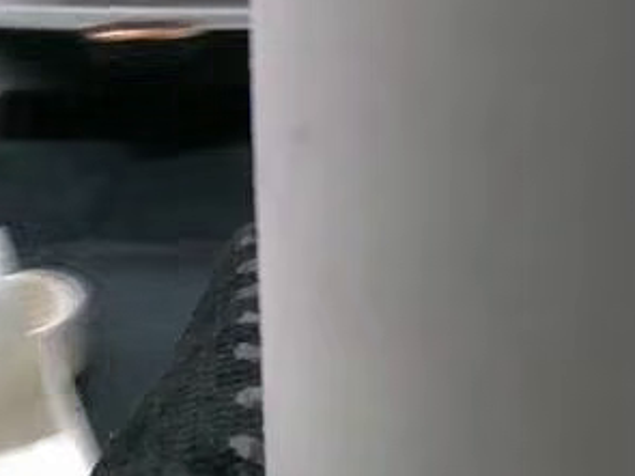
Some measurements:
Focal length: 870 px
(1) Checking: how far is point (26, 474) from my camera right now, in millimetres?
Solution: Roughly 302 millimetres from the viewpoint.
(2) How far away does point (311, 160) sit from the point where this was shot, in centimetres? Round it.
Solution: 5 centimetres, roughly.
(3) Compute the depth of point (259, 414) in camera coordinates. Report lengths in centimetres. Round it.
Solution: About 6 centimetres from the camera.
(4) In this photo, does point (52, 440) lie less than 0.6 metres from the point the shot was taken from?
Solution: yes
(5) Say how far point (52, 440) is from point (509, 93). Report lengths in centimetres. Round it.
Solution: Roughly 30 centimetres in a straight line.
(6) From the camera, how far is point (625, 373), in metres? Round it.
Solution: Looks like 0.05 metres.
